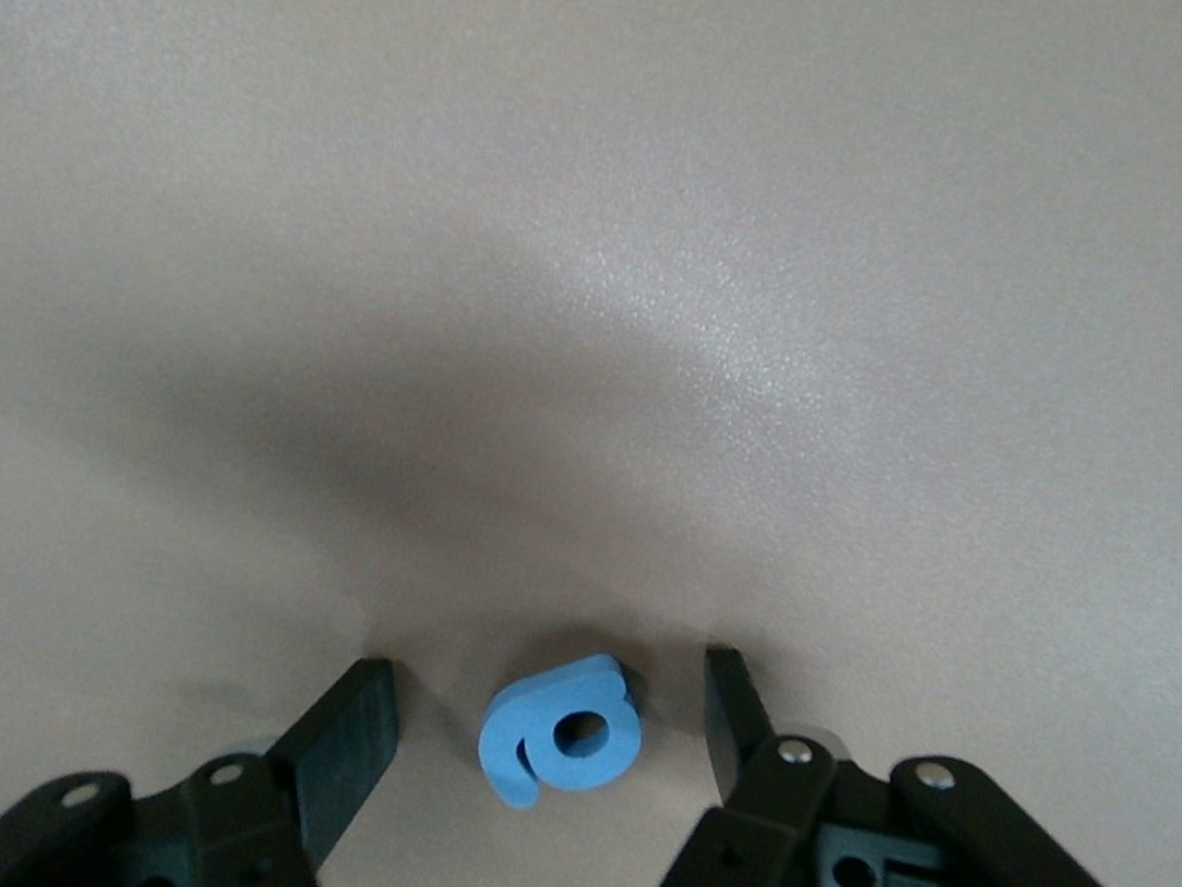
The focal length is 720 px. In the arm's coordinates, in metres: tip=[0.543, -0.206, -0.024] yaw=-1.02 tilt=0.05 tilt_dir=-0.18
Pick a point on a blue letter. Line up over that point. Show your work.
Blue letter: pixel (560, 734)
Spot straight below the gripper: (548, 706)
Gap right in the picture ≈ 0.003 m
Gap up in the picture ≈ 0.003 m
Picture right, in the arm's axes = (cos(yaw), sin(yaw)) = (cos(-1.02), sin(-1.02)) = (0.523, -0.852)
Picture up, in the arm's axes = (-sin(yaw), cos(yaw)) = (0.852, 0.523)
Move = gap right * picture right + gap up * picture up = 0.003 * (0.523, -0.852) + 0.003 * (0.852, 0.523) = (0.004, -0.001) m
Goal = tip + move = (0.543, -0.206) + (0.004, -0.001) = (0.547, -0.207) m
Distance to move = sqrt(0.004^2 + (-0.001)^2) = 0.004 m
Already lined up (within 0.02 m)? 0.004 < 0.02, so yes
